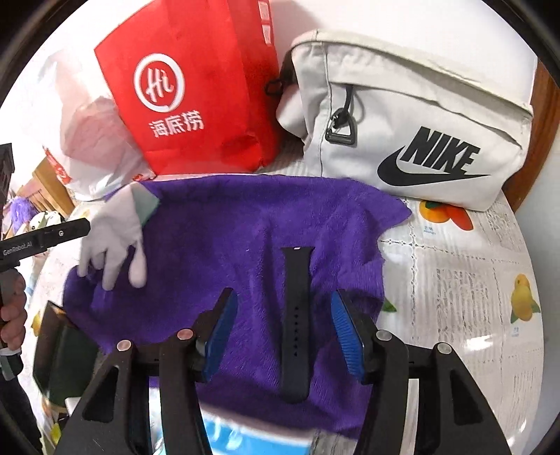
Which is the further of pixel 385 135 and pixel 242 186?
pixel 242 186

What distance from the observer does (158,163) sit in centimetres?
30.2

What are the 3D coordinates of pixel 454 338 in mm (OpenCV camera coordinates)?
(155, 92, 135)

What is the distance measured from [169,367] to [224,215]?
0.648 ft

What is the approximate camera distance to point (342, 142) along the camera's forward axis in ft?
0.657

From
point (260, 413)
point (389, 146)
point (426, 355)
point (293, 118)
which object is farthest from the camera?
point (293, 118)

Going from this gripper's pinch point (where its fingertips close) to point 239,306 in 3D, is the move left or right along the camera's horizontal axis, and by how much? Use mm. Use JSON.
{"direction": "left", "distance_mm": 39}

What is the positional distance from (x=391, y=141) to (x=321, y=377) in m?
0.213

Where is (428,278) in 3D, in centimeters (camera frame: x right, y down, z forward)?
(14.1, 3.9, 17.4)

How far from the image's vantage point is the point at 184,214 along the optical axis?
0.817ft

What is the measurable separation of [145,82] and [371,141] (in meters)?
0.280

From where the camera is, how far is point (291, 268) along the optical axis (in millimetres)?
191

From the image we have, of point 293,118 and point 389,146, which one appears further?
point 293,118

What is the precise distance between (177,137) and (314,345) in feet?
0.971

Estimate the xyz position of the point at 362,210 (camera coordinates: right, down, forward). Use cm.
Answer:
(6.9, -2.4, 18.2)

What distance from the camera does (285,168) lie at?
28.8 centimetres

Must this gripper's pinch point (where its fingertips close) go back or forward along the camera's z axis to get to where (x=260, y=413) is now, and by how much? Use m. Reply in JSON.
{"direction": "back", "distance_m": 0.025}

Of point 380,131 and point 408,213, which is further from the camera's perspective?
point 408,213

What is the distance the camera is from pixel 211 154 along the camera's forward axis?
263 millimetres

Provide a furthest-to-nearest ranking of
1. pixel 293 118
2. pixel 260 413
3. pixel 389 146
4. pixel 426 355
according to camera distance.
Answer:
pixel 293 118 > pixel 389 146 > pixel 260 413 > pixel 426 355

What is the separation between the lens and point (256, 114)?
0.720ft

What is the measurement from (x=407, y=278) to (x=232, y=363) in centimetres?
17.0

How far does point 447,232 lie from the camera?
0.199m

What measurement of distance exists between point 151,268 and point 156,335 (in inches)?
3.06

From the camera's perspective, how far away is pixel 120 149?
0.900 ft

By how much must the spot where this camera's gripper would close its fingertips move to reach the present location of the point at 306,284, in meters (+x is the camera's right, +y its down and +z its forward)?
(0.017, 0.003, 0.051)

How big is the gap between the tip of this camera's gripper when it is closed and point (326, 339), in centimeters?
5.5
